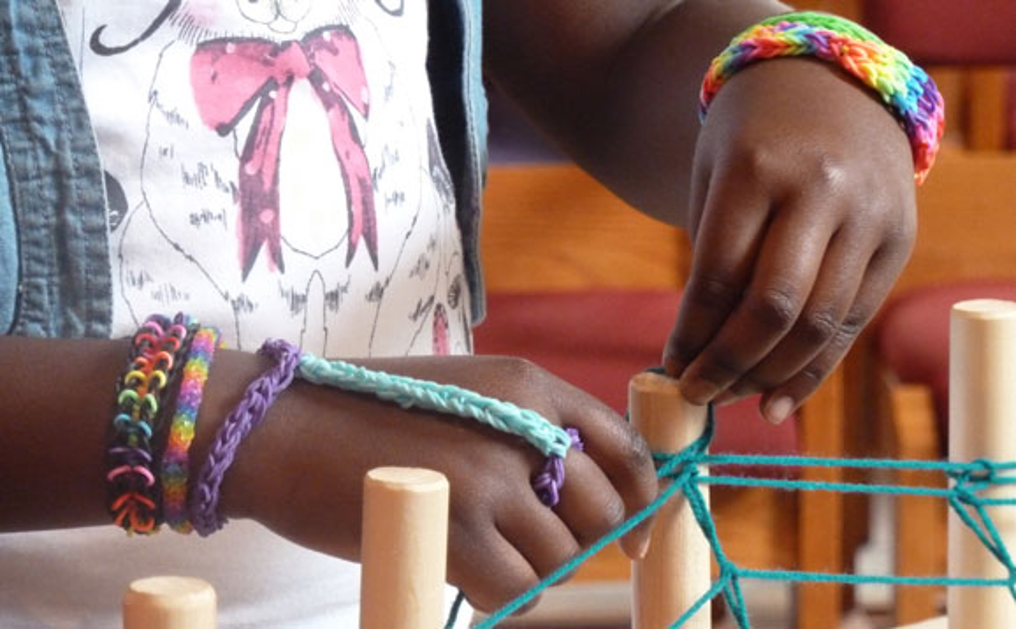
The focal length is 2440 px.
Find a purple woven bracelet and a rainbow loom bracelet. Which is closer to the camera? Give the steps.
Purple woven bracelet: pixel (238, 433), depth ≈ 55.4 cm
Rainbow loom bracelet: pixel (853, 60), depth ≈ 65.7 cm
Comparison: 55.4 < 65.7
Closer: purple woven bracelet
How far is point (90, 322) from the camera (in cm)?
66.4
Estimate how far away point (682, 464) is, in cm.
61.3
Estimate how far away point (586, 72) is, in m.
0.800
